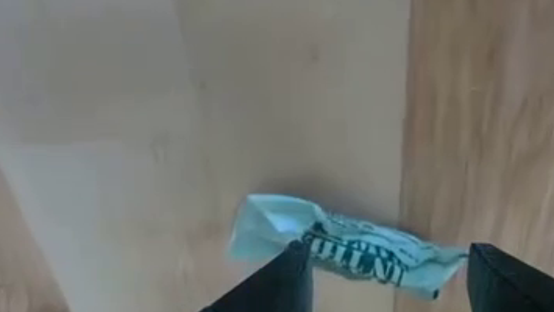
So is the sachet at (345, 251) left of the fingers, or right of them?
left
